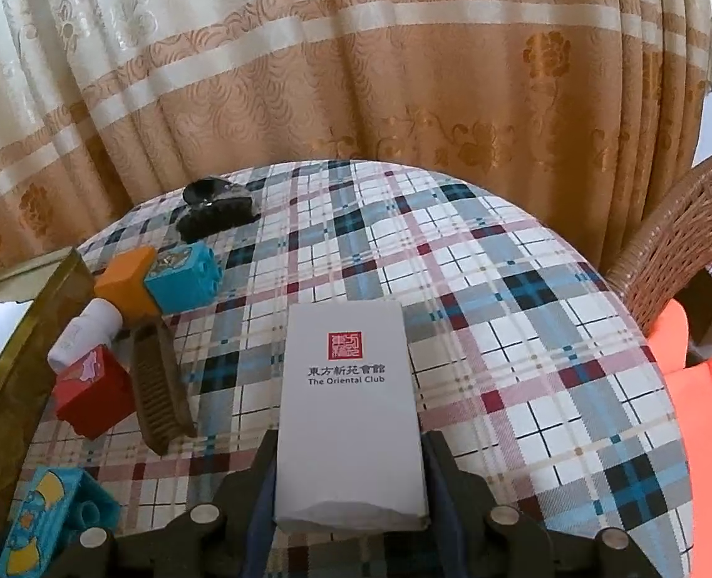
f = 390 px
**Out of the surface at [597, 525] and the surface at [236, 463], which one is the farther away? Reply in plain English.**
The more distant is the surface at [236, 463].

**Out of the surface at [498, 483] and the surface at [458, 143], which one is the farther away? Reply in plain English.**
The more distant is the surface at [458, 143].

**Out of the surface at [560, 517] and the surface at [87, 463], which one is the farther away? Reply in plain English.**
The more distant is the surface at [87, 463].

